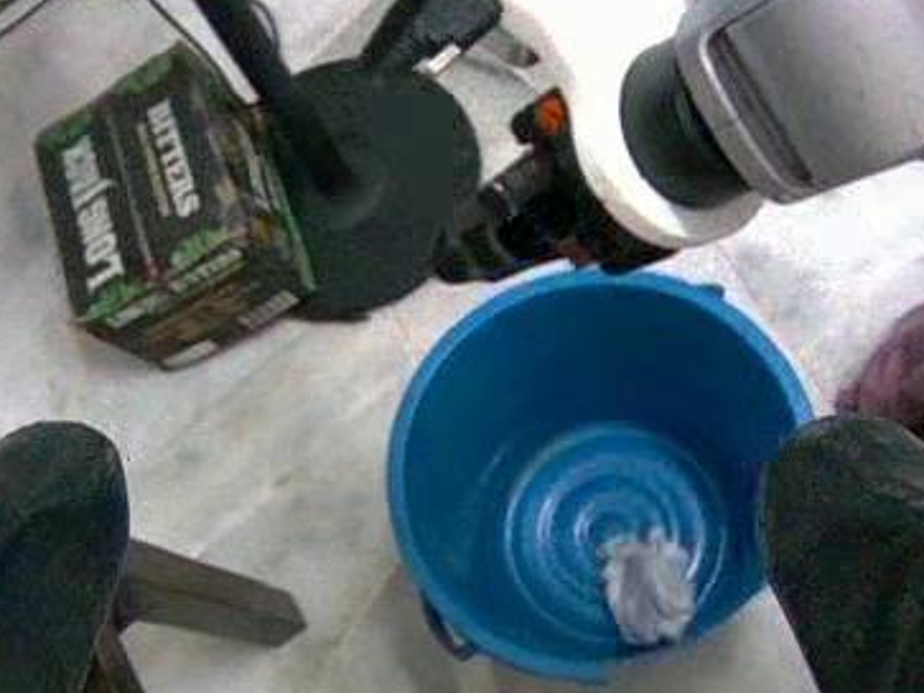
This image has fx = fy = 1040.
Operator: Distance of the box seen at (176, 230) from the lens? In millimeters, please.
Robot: 899 mm
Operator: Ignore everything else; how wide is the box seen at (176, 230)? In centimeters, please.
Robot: 21.3 cm
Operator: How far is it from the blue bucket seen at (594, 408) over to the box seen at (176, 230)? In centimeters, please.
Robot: 38.7 cm
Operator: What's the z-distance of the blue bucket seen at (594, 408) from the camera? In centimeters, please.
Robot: 84.9 cm
